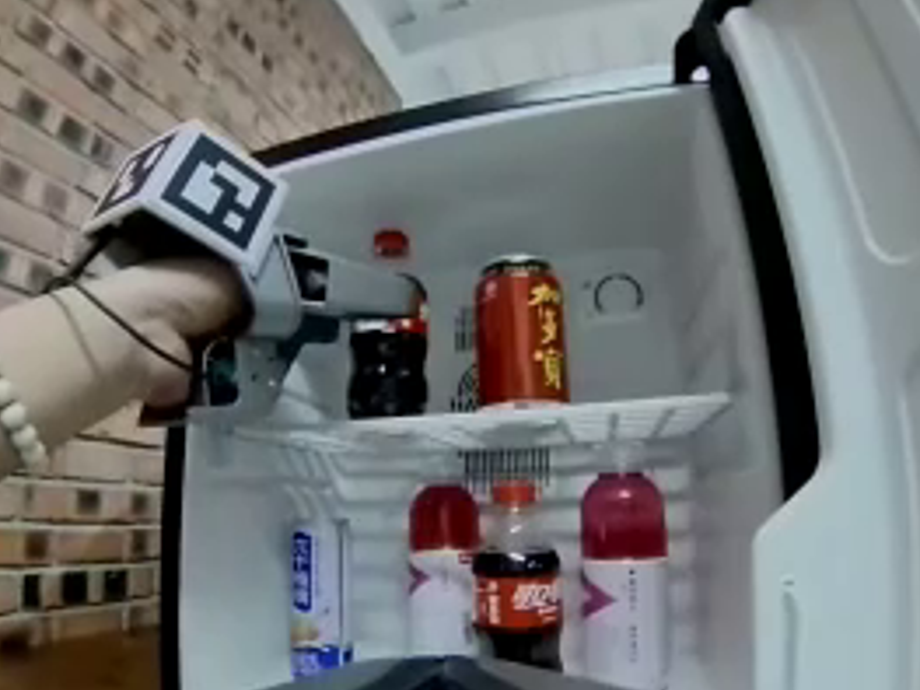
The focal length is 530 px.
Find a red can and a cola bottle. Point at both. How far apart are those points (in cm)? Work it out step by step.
Red can: at (515, 295), depth ≈ 36.2 cm
Cola bottle: at (515, 569), depth ≈ 32.4 cm
Difference across the image ≈ 18.0 cm
Depth difference = 36.2 - 32.4 = 3.8 cm
Distance = √(difference across the image² + depth difference²) = √(18.0² + 3.8²) = 18.4 cm
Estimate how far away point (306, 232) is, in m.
0.446
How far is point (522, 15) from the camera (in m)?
1.654
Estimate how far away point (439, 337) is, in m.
0.535
